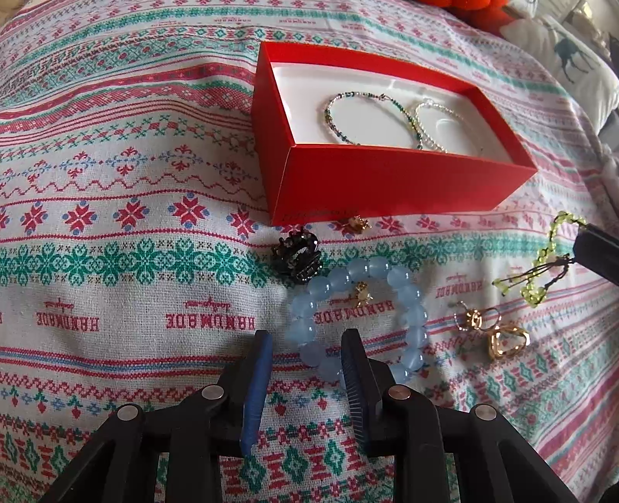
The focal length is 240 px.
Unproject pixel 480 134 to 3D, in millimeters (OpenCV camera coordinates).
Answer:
(131, -96, 172)

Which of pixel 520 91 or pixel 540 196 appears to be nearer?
pixel 540 196

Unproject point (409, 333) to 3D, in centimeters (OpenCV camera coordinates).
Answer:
(5.1, 3.7, 13.6)

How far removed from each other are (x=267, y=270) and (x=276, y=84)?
3.40 inches

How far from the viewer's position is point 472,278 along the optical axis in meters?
0.157

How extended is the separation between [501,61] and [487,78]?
91mm

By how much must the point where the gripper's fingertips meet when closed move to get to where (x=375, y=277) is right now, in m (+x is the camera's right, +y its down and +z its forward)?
(0.034, -0.026, 0.012)

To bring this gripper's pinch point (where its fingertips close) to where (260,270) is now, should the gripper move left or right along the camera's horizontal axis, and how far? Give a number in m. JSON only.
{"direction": "left", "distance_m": 0.022}

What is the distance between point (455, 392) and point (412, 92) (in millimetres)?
194

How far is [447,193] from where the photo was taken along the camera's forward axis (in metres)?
0.152

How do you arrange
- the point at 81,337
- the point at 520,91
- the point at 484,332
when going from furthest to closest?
1. the point at 520,91
2. the point at 484,332
3. the point at 81,337

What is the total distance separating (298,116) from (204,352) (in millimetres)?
119

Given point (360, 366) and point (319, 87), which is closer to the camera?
point (360, 366)

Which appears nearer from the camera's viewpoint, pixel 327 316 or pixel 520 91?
pixel 327 316

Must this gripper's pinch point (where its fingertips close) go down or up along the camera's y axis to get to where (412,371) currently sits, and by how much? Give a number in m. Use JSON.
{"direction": "down", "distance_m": 0.021}

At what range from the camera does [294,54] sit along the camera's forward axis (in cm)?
13.6

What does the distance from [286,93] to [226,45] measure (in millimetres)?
108

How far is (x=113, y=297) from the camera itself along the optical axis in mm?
98

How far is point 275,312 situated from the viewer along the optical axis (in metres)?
0.123

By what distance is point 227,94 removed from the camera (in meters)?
0.164

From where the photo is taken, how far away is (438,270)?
15.0 centimetres

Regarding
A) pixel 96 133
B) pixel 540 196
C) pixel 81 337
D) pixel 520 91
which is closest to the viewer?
pixel 81 337

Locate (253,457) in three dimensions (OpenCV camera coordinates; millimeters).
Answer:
(-22, 79, 92)

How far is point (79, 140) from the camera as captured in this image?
0.114 metres

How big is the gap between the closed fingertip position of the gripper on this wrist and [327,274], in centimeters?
3.1

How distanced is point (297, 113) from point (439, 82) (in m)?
0.128

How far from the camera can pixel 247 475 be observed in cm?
8.7
